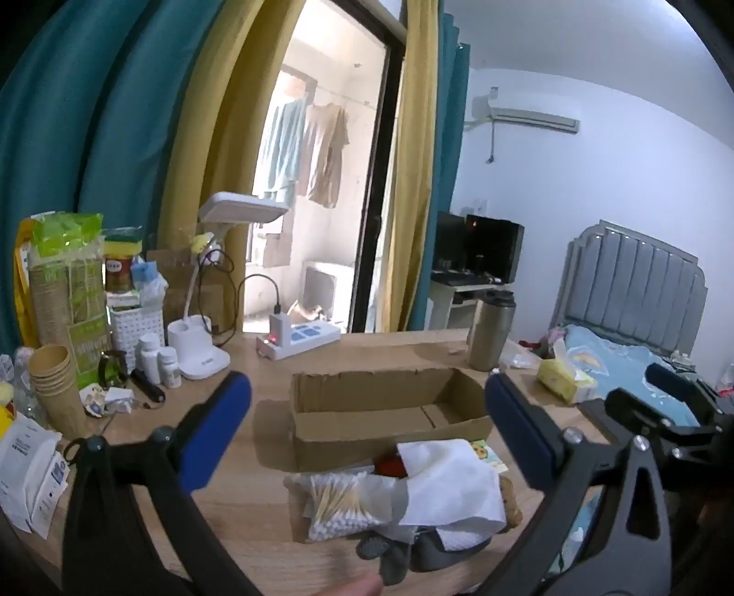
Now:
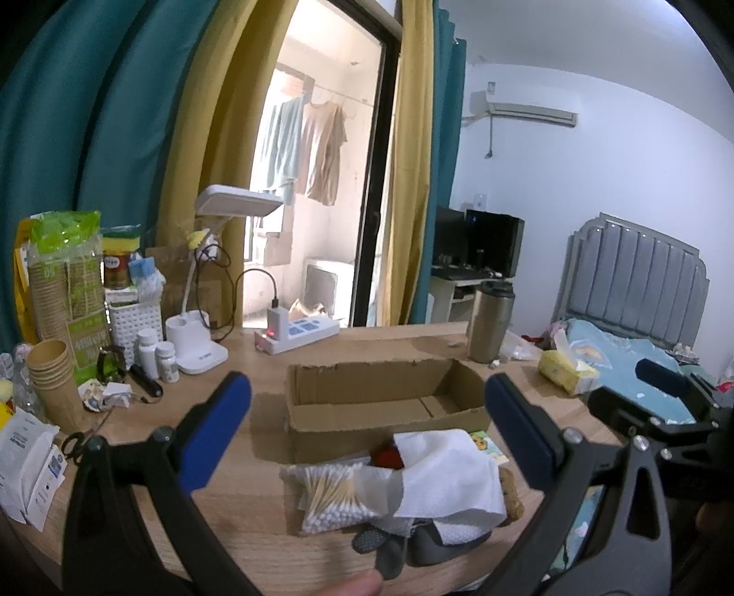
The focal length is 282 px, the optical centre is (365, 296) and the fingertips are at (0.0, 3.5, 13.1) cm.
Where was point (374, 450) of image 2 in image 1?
[377, 460]
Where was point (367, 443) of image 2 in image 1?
[371, 452]
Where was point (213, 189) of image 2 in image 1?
[218, 196]
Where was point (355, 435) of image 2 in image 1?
[359, 445]
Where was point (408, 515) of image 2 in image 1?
[412, 523]
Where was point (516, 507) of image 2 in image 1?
[515, 514]
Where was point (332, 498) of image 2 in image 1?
[338, 507]
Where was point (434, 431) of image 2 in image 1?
[437, 441]
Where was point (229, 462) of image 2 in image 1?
[234, 471]
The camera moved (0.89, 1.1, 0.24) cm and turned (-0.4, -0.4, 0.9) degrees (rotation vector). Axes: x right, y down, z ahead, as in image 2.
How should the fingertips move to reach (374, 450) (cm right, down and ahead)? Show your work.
In image 1: (377, 460)
Lens distortion: too large to triangulate
Depth by eye: about 27.8 cm
Right of the camera: about 0.9 cm
Down from the camera: about 17.2 cm
From the fingertips = (right, down, depth) - fingertips = (0.9, 17.2, 27.8) - (0.0, 3.5, 13.1) = (0.9, 13.7, 14.7) cm
Would the fingertips close on that exact spot? no
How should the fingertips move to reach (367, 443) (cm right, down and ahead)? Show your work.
In image 1: (371, 452)
Lens distortion: too large to triangulate
Depth by eye: about 27.3 cm
Right of the camera: about 0.2 cm
Down from the camera: about 15.8 cm
From the fingertips = (right, down, depth) - fingertips = (0.2, 15.8, 27.3) - (0.0, 3.5, 13.1) = (0.2, 12.3, 14.2) cm
Would the fingertips close on that exact spot? no
